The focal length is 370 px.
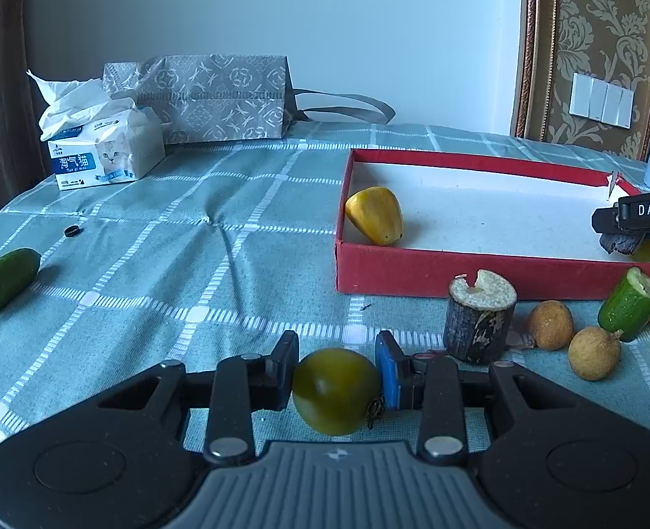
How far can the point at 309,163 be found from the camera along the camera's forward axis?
40.5 centimetres

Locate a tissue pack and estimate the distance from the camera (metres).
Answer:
(106, 155), 0.357 metres

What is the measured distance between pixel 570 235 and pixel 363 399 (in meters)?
0.264

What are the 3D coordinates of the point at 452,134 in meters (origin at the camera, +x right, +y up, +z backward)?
(0.204, 0.208, -0.539)

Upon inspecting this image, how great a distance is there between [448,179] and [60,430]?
36.4cm

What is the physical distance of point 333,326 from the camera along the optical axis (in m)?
0.198

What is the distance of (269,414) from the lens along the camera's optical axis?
149 mm

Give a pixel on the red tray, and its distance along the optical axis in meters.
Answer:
(439, 270), 0.196 meters

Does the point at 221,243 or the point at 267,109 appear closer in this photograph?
the point at 221,243

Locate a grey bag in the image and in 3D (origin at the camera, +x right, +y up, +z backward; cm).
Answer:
(204, 99), at (-17.0, 22.9, -45.7)

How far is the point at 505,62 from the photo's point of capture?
59.0 centimetres

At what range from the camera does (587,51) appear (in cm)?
50.2

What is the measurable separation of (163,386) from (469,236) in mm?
246

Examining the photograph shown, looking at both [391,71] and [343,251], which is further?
[391,71]

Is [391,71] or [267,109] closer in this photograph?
[267,109]

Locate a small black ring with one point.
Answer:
(73,231)

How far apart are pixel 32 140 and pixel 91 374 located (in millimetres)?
1019

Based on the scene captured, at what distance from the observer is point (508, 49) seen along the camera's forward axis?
56.6 cm

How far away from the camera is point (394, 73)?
670 mm

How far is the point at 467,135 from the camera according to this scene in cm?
54.2

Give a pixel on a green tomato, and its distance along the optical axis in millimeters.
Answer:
[336, 390], 117 millimeters

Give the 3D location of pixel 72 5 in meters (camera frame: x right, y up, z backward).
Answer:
(-0.678, 0.668, -0.604)
